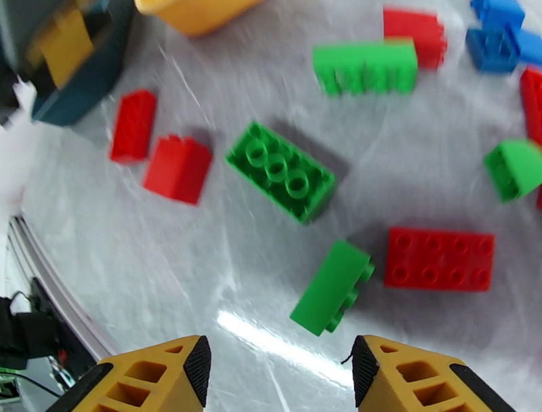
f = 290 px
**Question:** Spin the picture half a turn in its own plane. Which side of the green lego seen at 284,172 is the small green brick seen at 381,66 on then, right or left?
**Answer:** left

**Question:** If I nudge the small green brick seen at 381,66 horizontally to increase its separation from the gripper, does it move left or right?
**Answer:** right

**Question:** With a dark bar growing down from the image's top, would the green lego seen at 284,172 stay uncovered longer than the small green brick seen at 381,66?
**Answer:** yes

